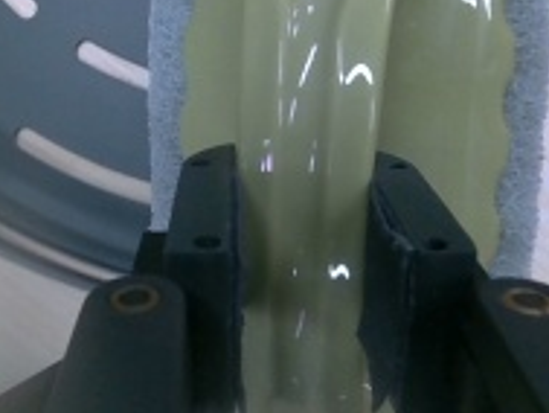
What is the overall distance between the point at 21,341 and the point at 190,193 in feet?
0.596

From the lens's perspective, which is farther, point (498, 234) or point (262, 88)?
point (498, 234)

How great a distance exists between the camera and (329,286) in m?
0.098

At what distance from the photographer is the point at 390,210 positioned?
0.289ft

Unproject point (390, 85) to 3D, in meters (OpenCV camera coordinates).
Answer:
(0.020, -0.021, 0.110)

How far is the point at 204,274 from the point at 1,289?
0.190 meters

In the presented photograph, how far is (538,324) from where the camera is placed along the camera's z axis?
70 millimetres

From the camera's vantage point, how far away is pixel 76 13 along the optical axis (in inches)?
9.06

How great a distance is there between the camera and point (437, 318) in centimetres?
8.0

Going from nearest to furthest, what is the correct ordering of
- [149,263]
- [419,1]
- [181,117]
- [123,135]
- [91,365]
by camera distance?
[91,365] < [149,263] < [419,1] < [181,117] < [123,135]

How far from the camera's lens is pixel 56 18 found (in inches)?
9.06

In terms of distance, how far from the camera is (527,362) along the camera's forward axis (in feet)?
0.209

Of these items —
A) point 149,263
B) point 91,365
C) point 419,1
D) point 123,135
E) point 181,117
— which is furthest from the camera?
point 123,135

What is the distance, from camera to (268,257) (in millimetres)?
99

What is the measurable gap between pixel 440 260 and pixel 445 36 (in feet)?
0.153

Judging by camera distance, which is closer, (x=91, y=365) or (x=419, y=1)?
(x=91, y=365)

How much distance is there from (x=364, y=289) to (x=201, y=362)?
2.9 centimetres

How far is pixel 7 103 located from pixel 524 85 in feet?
0.619

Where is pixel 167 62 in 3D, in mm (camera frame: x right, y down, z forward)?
(-23, -30, 129)

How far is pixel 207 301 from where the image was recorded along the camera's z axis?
7.7 centimetres

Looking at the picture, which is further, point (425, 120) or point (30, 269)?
point (30, 269)

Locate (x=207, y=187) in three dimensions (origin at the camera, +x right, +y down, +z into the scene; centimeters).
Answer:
(-1.0, -0.3, 9.1)

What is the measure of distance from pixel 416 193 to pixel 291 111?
22 millimetres
